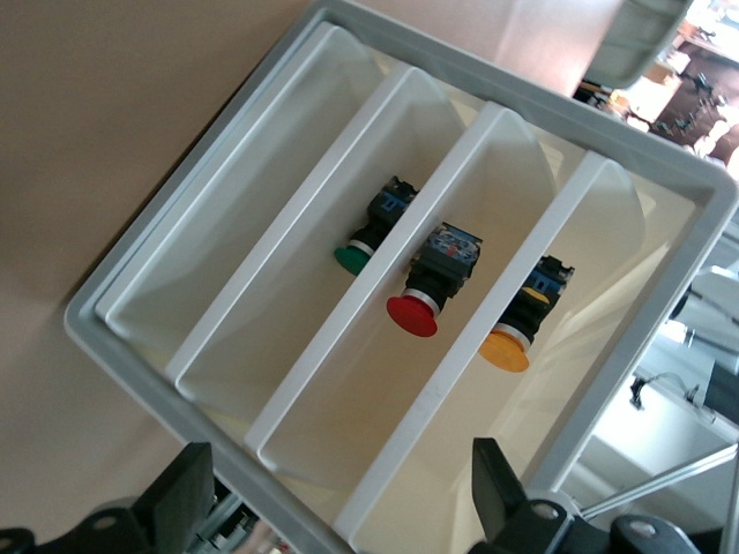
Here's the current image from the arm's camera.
I'd like the distance from the camera to the green-capped button at <350, 257>. [metres] A rough figure will do. Just the number.
0.35
Tell me by how much the spot at <404, 132> is farther from the camera than the spot at <462, 354>. [metres] A rough figure will do. Just the number.
0.11
Work out how far the spot at <652, 170> is from the camera's viewpoint. [metres] A rough figure will do. Just the number.
0.25
